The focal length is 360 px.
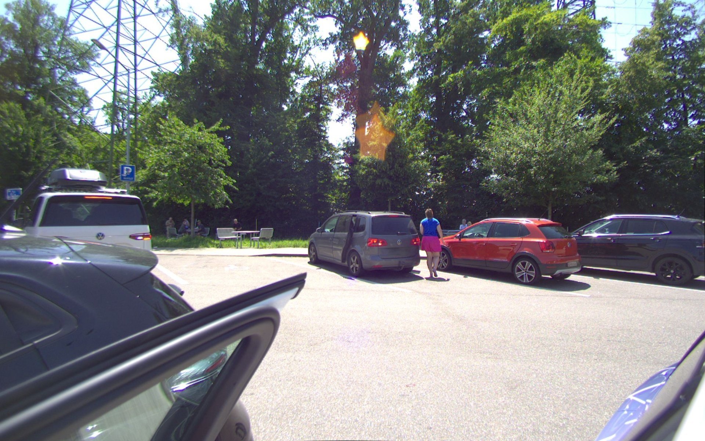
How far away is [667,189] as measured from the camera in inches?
776

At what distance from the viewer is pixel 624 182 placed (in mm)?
21120

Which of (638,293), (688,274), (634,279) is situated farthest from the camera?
(634,279)

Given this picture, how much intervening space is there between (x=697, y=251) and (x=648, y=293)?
2.18 metres

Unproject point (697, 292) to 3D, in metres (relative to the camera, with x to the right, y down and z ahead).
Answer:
(7.05, 1.47, 7.34)

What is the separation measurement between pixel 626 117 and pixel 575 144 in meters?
8.28

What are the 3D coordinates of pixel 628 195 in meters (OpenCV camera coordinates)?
(17.66, -1.26, 22.92)

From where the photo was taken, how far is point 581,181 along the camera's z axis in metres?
17.1

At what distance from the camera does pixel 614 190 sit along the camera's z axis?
65.8 ft

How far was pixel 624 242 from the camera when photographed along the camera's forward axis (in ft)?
29.8

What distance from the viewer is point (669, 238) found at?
27.8 feet

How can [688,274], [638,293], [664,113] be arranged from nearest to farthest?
[638,293] < [688,274] < [664,113]

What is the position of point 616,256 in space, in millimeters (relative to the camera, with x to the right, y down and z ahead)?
(6813, 988, 9253)

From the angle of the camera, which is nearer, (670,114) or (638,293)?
(638,293)

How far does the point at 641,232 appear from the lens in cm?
897

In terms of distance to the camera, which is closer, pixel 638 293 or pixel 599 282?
pixel 638 293

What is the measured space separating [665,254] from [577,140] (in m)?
8.58

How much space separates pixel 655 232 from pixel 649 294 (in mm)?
2477

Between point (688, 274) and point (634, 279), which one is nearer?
point (688, 274)

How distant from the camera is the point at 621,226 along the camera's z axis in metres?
9.30

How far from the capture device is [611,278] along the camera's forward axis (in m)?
9.11

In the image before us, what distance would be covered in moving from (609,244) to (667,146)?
15.6m

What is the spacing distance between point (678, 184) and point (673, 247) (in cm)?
1959
